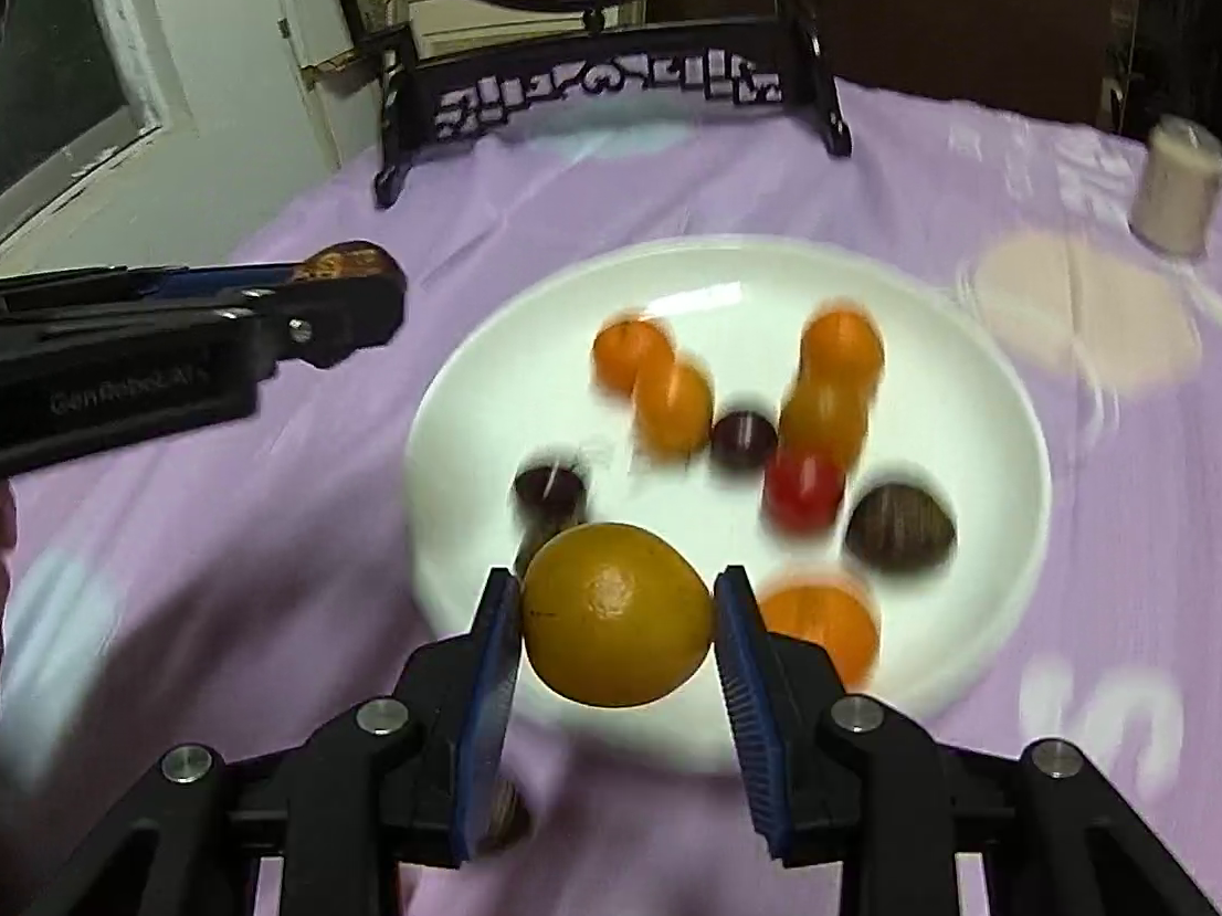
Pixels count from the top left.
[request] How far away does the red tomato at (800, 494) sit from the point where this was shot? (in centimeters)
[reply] 23.5 cm
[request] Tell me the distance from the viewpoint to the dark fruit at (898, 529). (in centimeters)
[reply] 22.0 cm
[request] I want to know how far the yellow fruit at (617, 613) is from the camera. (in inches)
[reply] 4.5 in
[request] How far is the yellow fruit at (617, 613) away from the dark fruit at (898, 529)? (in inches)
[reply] 5.6 in
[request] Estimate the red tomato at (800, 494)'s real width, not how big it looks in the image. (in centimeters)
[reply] 2.9 cm
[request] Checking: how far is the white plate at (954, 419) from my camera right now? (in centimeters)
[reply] 26.8 cm
